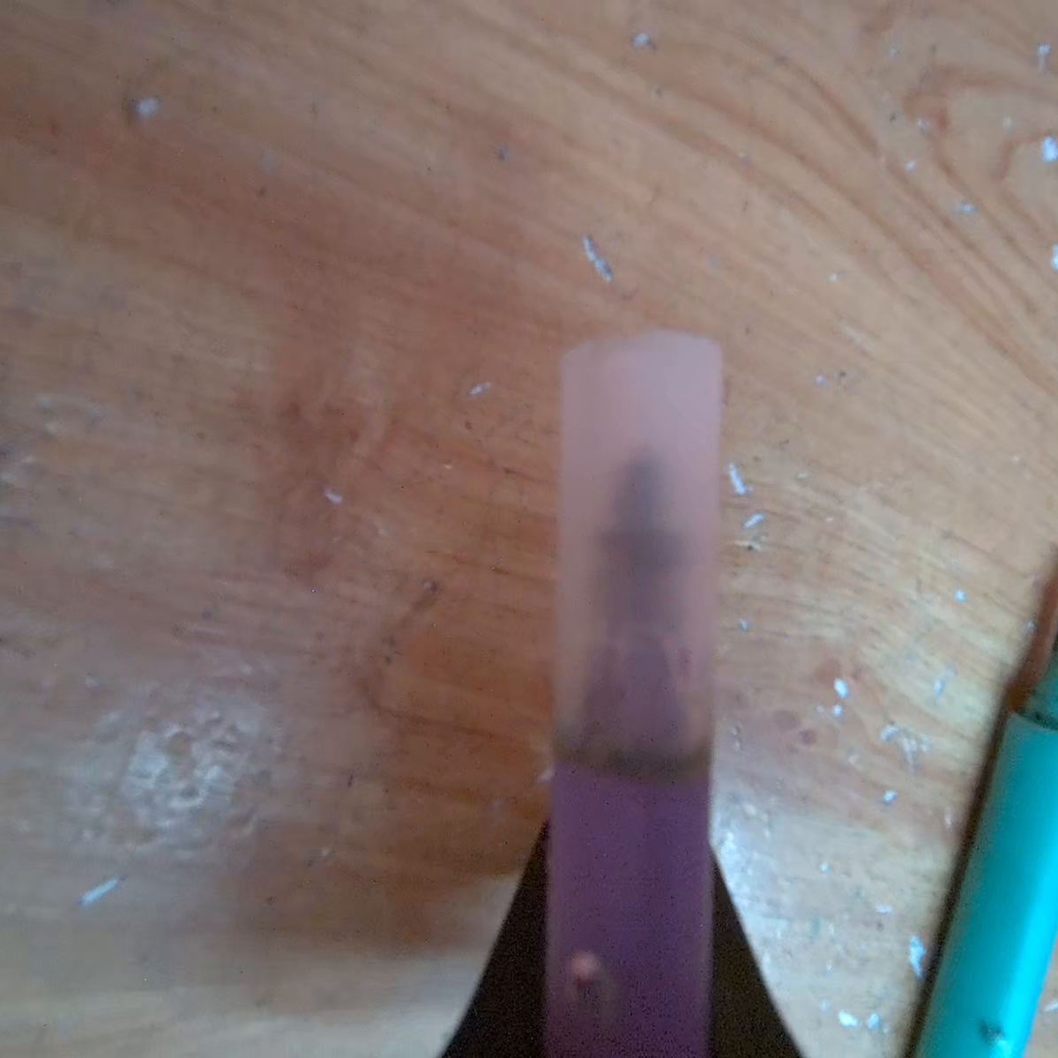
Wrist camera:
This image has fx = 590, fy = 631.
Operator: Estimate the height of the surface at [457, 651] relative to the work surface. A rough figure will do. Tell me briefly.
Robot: It's 0 cm up.
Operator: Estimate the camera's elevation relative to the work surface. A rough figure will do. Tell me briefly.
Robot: It's 9 cm up.
